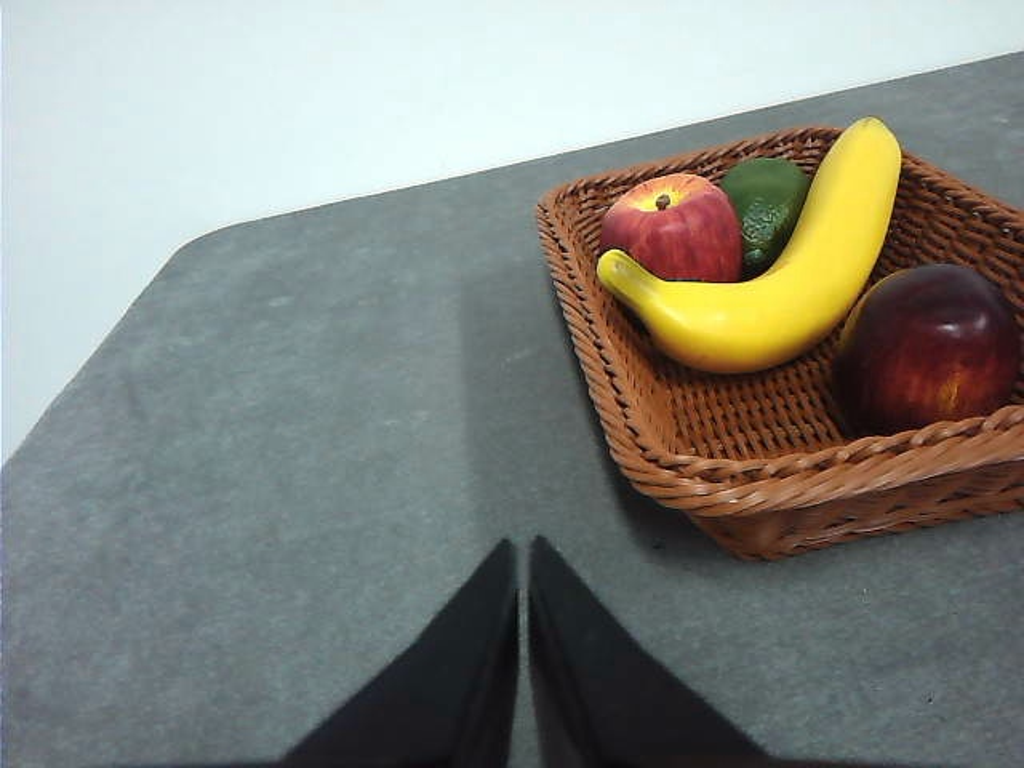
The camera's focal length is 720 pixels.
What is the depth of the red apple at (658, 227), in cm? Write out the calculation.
True size ≈ 6.5 cm
Edge pixels: (602, 227), (740, 227)
Size in pixels = 740 − 602 = 138 px
Distance = focal length × true size / size in pixels = 720 × 6.5 / 138 = 33.9 cm
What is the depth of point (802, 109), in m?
0.68
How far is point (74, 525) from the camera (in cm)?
35.2
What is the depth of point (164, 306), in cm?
57.1
